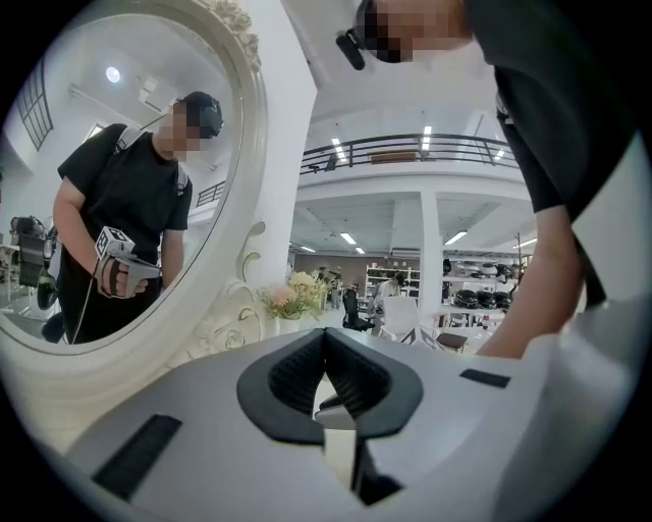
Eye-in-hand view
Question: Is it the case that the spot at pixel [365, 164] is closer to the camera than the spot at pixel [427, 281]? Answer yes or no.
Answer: no

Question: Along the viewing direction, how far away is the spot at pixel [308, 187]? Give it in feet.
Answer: 8.4 feet

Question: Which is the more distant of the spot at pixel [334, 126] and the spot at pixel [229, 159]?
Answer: the spot at pixel [334, 126]

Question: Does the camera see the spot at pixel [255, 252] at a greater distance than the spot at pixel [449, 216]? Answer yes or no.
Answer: no

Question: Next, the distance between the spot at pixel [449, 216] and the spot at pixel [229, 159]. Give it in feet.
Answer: 12.2 feet

